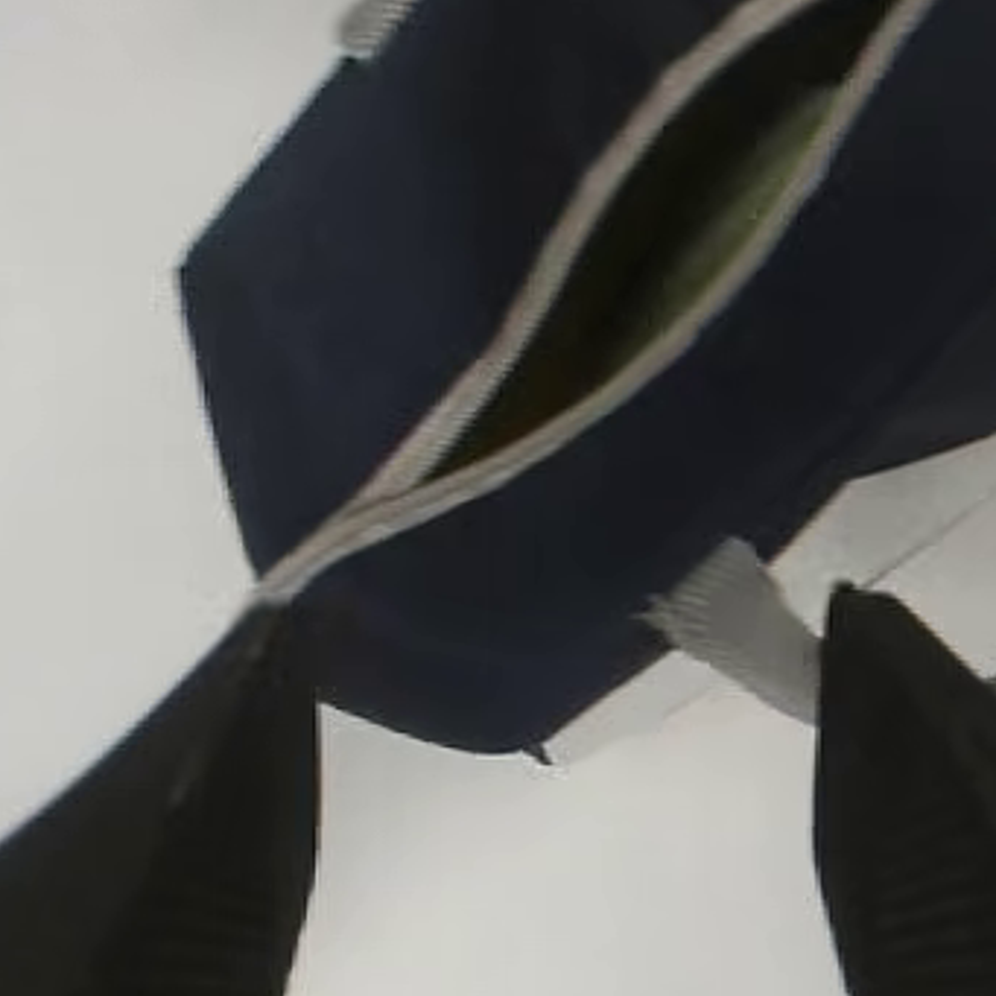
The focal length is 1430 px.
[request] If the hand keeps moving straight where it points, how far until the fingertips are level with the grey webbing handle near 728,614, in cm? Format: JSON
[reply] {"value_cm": 9.6}
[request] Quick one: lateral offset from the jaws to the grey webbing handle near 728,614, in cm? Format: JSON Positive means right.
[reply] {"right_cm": 2.8}
